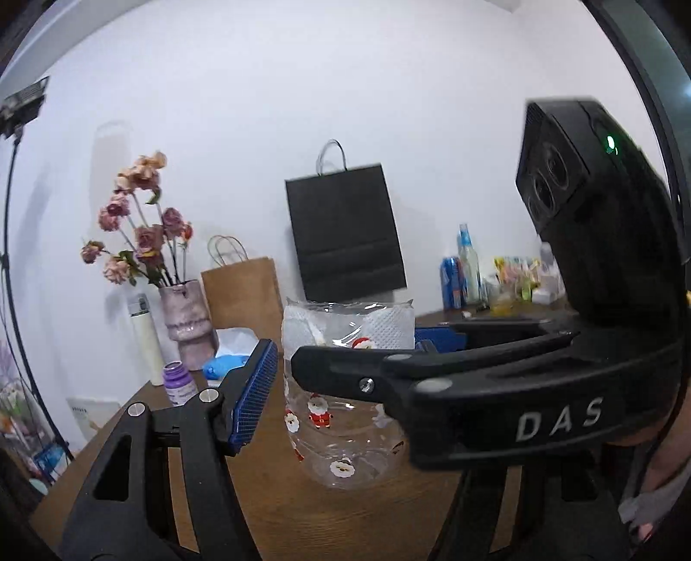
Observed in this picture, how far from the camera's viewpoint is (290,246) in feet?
2.43

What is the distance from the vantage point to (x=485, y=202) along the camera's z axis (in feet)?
2.76

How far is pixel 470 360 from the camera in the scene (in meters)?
0.06

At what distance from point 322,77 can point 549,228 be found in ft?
2.93

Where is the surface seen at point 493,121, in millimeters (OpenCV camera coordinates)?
(609, -633, 824)

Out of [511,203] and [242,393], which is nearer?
[242,393]

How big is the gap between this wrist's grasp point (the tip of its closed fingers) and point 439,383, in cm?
8.4

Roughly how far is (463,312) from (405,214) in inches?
13.80

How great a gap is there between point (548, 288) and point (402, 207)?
20.84 inches

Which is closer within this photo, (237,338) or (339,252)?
(237,338)

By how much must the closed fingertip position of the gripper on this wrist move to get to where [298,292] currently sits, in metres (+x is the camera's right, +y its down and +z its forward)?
(-0.130, 0.012, 0.627)

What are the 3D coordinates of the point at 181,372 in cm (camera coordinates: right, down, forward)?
(-30.0, 17.8, 40.1)

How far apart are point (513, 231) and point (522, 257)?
0.12 m

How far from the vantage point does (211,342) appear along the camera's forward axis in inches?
25.93

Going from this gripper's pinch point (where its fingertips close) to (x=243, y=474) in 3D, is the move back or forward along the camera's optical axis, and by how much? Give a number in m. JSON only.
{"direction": "forward", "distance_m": 0.121}

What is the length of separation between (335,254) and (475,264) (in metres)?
0.48

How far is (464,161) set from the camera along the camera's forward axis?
0.81 m

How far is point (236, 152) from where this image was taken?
2.247ft

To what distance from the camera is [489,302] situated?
628mm

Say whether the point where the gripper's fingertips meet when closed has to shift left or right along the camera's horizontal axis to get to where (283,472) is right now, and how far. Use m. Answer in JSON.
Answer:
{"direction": "left", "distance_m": 0.075}

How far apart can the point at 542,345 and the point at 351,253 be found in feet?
1.92

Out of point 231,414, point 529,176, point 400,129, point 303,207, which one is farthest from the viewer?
point 400,129

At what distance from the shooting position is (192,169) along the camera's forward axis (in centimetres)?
66.5

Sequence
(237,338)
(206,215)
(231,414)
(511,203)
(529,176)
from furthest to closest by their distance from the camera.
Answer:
(511,203) → (206,215) → (237,338) → (529,176) → (231,414)

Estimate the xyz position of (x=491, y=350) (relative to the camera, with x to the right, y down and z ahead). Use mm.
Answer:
(44, 22, 68)

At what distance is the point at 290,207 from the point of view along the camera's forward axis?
0.63m

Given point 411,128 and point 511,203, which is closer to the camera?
point 411,128
